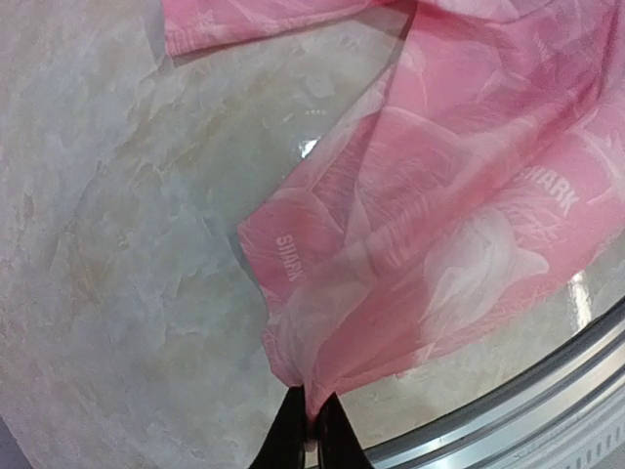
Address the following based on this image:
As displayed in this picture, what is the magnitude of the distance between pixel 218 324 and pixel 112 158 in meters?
0.118

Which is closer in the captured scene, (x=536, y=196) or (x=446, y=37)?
(x=536, y=196)

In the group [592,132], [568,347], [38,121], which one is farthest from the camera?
[38,121]

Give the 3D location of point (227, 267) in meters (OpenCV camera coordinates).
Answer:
(-0.044, 0.020, 0.171)

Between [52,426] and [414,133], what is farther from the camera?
[52,426]

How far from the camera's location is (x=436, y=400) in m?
0.164

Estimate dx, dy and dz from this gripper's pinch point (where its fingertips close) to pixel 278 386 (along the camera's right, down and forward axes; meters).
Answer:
(-0.018, 0.035, 0.078)

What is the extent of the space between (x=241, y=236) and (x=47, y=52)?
0.225 m

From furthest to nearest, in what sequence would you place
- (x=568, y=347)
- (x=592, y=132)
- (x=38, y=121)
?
(x=38, y=121) → (x=568, y=347) → (x=592, y=132)

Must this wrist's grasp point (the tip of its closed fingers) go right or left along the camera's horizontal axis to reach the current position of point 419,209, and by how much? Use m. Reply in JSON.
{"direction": "right", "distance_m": 0.052}

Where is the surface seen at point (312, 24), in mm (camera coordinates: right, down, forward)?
(1, -117, 165)

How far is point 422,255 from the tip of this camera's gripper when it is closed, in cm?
8.7

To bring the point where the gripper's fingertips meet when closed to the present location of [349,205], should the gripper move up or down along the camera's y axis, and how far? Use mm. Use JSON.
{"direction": "up", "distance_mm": 64}

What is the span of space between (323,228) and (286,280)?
0.033 metres

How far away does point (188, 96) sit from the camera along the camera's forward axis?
0.171 meters

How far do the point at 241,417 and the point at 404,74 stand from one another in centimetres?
21.3

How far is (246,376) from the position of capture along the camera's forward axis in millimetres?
172

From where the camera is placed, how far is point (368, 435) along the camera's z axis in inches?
2.56

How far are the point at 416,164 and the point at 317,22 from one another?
0.099 metres

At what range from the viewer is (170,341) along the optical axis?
0.174m

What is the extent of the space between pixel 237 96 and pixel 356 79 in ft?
0.214

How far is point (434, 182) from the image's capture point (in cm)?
15.4

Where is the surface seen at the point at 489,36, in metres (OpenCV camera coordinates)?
(0.105, -0.112, 0.152)

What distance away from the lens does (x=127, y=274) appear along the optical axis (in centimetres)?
17.6

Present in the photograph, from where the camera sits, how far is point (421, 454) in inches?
6.50

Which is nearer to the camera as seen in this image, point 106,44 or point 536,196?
point 536,196

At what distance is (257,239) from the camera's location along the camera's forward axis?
6.56 inches
